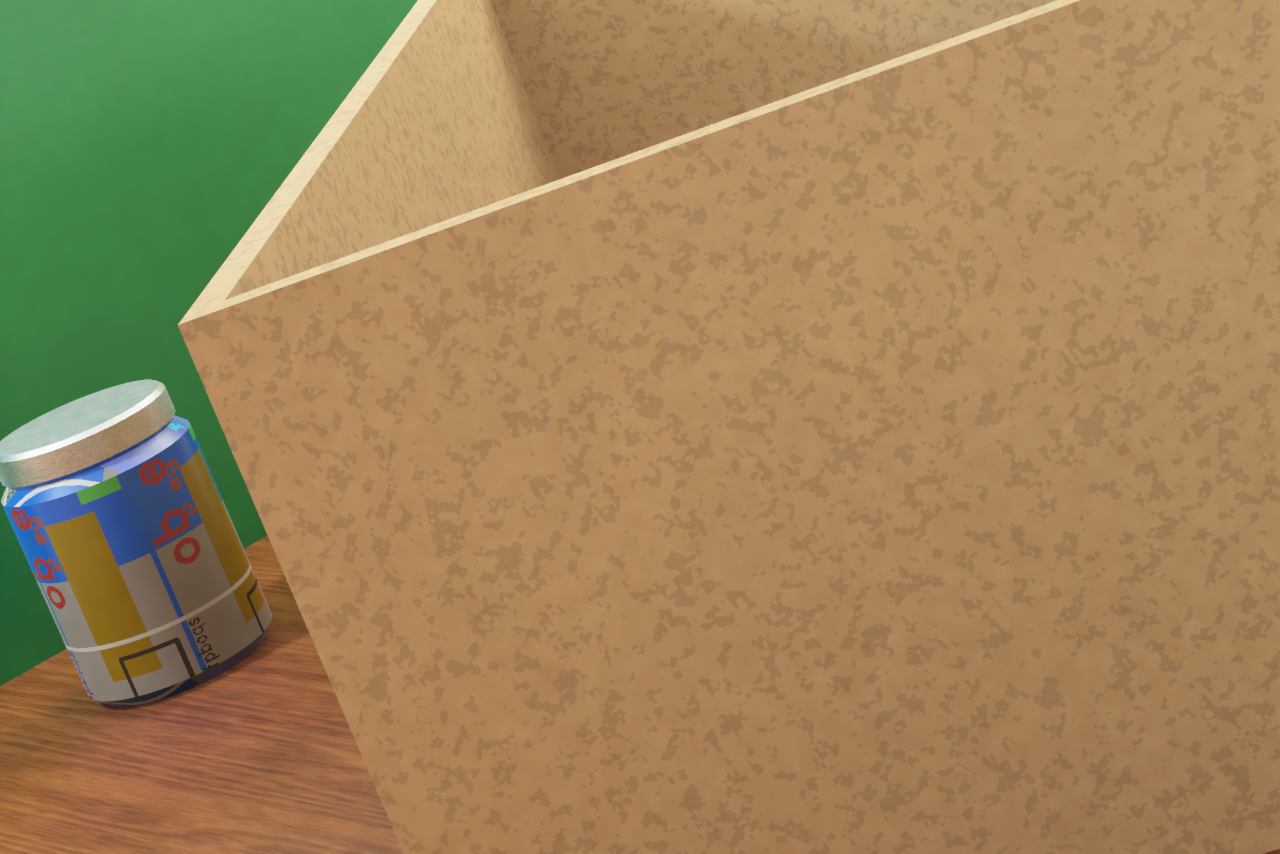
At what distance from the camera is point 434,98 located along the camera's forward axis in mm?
1164

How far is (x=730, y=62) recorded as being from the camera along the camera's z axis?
1.36 m

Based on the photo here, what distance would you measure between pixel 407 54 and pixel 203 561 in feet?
0.83

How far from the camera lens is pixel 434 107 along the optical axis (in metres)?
1.16

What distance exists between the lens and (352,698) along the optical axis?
2.690 ft

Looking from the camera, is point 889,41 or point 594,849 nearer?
point 594,849

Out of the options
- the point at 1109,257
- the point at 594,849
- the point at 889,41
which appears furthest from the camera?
the point at 889,41

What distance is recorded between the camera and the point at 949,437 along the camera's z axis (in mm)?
792

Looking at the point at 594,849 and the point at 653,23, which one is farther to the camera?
the point at 653,23

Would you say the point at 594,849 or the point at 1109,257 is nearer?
the point at 1109,257

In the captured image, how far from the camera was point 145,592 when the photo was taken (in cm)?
128.2

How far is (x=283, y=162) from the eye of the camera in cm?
148.8

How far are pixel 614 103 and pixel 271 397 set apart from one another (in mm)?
593

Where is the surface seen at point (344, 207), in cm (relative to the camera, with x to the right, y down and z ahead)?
(-8.8, -6.5, 96.5)

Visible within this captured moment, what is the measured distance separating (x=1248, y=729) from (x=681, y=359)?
0.17m

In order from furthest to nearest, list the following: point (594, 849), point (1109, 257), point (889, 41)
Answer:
point (889, 41) > point (594, 849) > point (1109, 257)

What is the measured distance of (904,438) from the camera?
2.599 ft

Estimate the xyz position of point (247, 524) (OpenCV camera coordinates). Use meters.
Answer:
(-0.178, 0.044, 1.478)

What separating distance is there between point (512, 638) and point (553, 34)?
0.59 meters

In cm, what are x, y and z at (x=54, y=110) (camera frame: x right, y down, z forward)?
(-25.6, -13.8, 142.3)

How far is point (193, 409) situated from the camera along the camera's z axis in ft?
4.80

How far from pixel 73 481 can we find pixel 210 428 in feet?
0.65

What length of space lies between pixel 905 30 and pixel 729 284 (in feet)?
1.95
